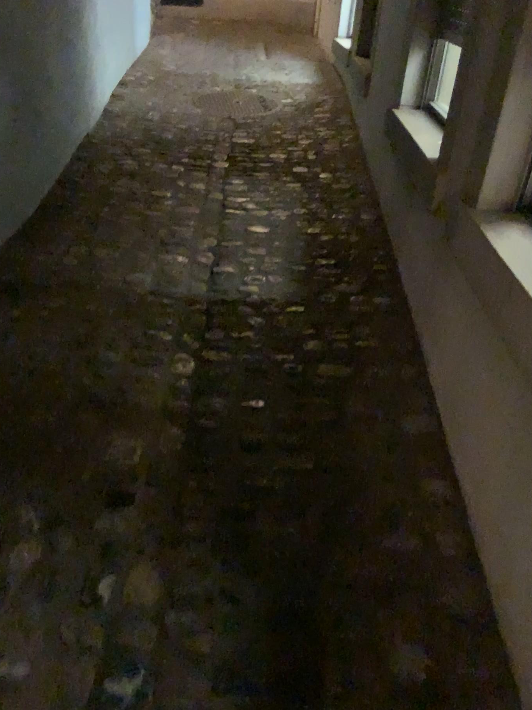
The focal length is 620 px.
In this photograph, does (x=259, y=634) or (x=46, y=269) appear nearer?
(x=259, y=634)

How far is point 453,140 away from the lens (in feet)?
6.29

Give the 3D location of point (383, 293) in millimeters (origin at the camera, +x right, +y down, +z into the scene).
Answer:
(461, -245, 2441)

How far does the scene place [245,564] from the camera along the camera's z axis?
143 centimetres

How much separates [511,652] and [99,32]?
169 inches

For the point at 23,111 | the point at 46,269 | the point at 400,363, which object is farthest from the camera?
the point at 23,111

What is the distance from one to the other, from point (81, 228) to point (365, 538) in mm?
1935

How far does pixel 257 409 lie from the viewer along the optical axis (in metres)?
1.87

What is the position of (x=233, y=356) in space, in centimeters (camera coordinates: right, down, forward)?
(-11, 1, 209)

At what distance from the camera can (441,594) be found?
1.38 m

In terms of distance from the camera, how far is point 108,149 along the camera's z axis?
3.66 meters

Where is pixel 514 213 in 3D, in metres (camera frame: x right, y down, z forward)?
(0.63, -0.36, 1.57)

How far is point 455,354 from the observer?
174cm

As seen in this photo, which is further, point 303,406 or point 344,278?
point 344,278

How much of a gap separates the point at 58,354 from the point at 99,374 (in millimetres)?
174

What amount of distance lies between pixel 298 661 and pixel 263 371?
3.08ft

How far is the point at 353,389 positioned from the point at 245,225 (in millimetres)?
1263

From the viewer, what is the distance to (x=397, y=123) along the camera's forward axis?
270 cm

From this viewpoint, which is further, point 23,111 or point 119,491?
point 23,111

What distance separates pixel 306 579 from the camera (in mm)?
1411

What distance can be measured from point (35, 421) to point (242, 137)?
2874 mm

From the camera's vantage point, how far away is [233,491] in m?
1.61

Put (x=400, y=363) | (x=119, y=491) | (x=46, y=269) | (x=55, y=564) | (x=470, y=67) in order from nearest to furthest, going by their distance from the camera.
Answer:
(x=55, y=564) < (x=119, y=491) < (x=470, y=67) < (x=400, y=363) < (x=46, y=269)
